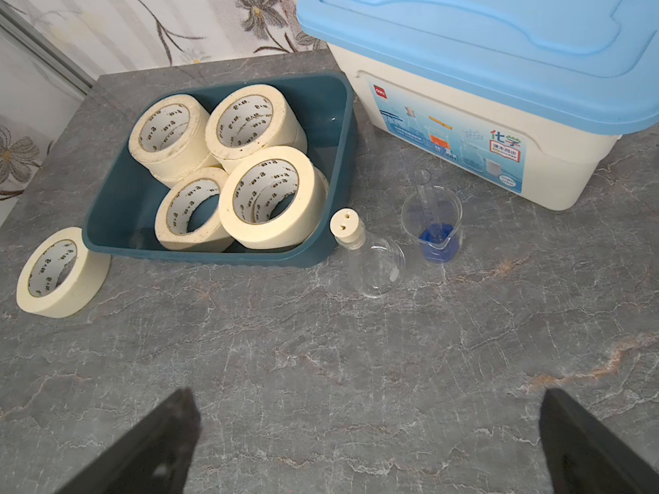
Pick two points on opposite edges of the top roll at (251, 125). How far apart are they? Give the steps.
Real span ≈ 12.3 cm
Edges: (205, 137), (294, 114)
Span in pixels = √((294 − 205)² + (137 − 114)²) = 92 px
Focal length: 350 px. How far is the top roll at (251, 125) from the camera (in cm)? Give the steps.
Distance = focal length × real span ÷ span in pixels = 350 × 12.3 ÷ 92 = 46.8 cm
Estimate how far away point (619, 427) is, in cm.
28.0
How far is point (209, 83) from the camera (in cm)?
65.9
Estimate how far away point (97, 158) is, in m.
0.659
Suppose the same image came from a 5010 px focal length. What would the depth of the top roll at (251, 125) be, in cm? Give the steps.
Distance = focal length × real span ÷ span in pixels = 5010 × 12.3 ÷ 92 = 669.8 cm
